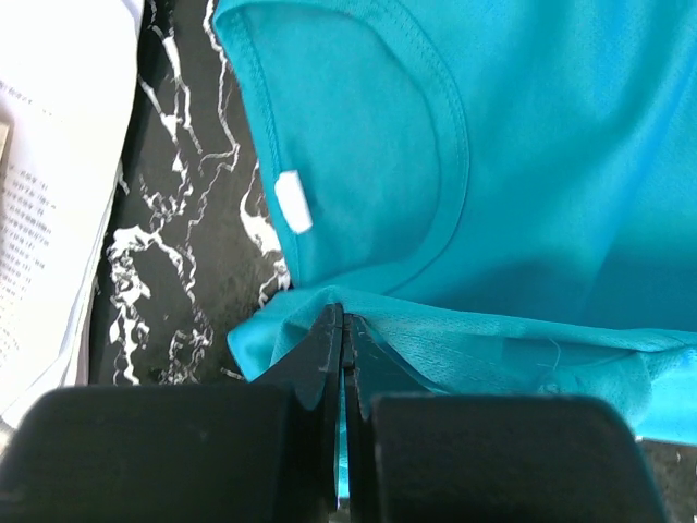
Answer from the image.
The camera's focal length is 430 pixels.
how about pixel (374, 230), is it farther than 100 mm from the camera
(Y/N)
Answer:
Y
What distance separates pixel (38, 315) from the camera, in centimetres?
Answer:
26.3 cm from the camera.
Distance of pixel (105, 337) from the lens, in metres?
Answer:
About 0.268 m.
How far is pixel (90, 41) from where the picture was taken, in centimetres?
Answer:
19.3 cm or so.
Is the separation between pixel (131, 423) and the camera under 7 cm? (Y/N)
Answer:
Y
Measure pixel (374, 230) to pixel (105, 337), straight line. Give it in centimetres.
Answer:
Around 19.0 cm.
